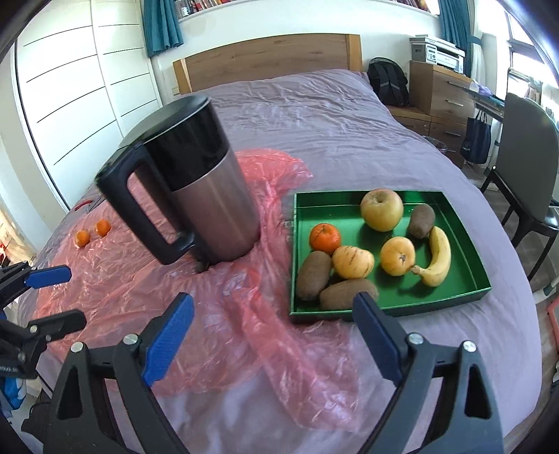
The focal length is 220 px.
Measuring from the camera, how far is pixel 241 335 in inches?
8.97

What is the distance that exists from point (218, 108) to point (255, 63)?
0.635 meters

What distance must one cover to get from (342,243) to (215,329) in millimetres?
215

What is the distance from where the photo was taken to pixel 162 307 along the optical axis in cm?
27.3

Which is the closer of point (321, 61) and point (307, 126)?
point (307, 126)

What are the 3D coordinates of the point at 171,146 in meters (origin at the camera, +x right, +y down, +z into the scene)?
(-0.104, -0.090, 0.190)

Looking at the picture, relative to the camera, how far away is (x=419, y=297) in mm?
226

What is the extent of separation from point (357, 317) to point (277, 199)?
325 millimetres

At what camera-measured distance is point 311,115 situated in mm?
760

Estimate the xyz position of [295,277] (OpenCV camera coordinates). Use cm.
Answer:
(2.7, 5.3, 26.2)

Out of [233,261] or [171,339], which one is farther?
[233,261]

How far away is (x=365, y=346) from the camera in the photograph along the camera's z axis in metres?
0.198

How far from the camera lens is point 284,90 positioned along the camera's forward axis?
1.075 meters

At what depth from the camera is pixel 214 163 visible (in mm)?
237

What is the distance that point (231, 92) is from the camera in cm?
120.0

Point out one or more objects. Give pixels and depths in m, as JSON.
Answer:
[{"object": "steel kettle", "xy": [209, 199], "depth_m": 0.256}, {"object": "glossy mandarin", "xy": [325, 238], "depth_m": 0.287}, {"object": "yellow-green apple", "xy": [381, 209], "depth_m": 0.284}, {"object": "bed", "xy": [314, 115], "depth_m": 0.753}, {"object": "banana", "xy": [436, 258], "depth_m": 0.234}]

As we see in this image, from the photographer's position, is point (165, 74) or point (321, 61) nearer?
point (321, 61)

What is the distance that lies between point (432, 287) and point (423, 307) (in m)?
0.050
